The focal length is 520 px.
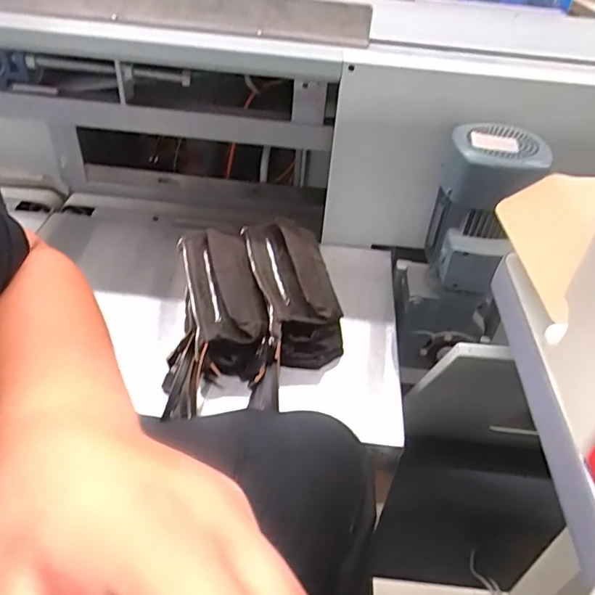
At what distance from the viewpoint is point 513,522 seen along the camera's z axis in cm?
112.9

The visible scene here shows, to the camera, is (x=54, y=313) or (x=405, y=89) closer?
(x=54, y=313)

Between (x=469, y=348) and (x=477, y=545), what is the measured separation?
723 mm

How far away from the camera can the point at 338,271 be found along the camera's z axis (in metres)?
0.943

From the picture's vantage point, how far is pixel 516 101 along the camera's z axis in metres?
0.887

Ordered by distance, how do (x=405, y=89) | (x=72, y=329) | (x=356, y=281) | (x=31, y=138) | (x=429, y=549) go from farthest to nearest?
(x=31, y=138) → (x=429, y=549) → (x=356, y=281) → (x=405, y=89) → (x=72, y=329)

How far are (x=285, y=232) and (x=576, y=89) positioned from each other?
54.6 centimetres

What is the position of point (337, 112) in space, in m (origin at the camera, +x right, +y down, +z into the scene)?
(0.071, -0.327, 0.913)

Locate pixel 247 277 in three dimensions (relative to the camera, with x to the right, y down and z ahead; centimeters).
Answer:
(-7.9, -3.1, 81.1)

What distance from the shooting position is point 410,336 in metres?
0.985

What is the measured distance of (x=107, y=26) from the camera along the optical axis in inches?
33.73

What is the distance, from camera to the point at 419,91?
838mm

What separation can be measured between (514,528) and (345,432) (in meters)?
0.774

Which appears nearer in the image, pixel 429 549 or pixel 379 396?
pixel 379 396

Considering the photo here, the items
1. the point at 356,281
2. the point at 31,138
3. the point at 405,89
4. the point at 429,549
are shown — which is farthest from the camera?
the point at 31,138

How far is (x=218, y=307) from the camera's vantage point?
2.497 ft

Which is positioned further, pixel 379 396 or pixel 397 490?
pixel 397 490

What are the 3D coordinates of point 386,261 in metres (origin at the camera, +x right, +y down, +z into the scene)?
(0.169, -0.068, 0.979)

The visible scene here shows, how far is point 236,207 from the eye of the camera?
4.963 feet

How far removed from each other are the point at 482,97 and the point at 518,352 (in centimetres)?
46.2

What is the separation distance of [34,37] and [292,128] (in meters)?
0.460

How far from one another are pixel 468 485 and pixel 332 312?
2.180 ft

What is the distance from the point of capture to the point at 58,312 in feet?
1.014
